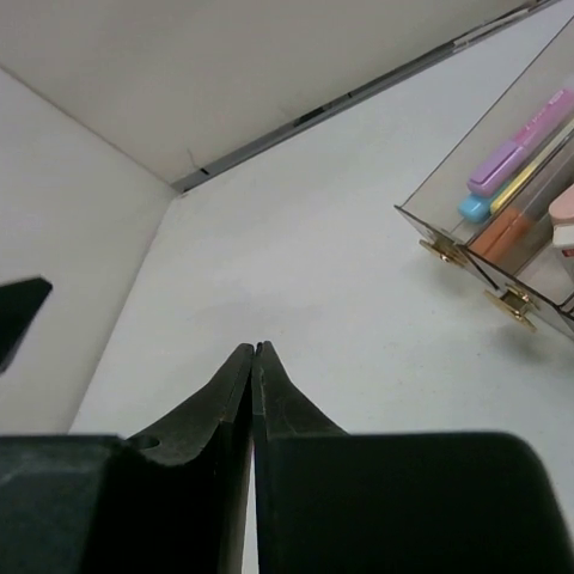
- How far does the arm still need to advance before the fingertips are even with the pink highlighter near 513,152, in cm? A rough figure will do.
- Approx. 22cm
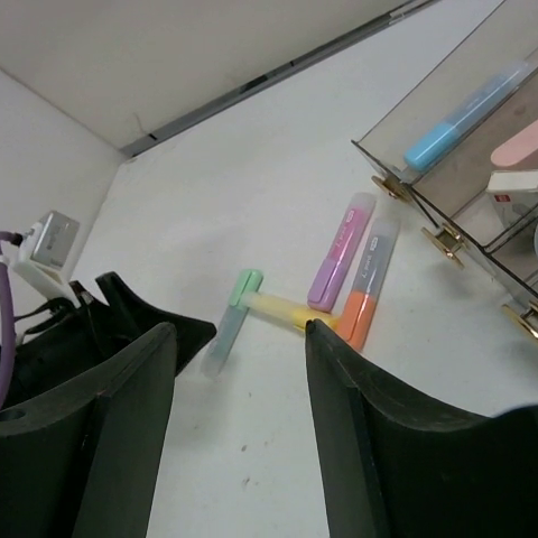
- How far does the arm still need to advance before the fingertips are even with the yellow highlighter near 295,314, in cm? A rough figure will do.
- Approx. 14cm
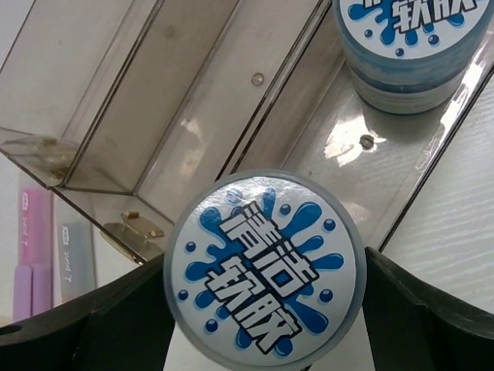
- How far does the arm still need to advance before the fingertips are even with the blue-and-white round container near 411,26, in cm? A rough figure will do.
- Approx. 7cm
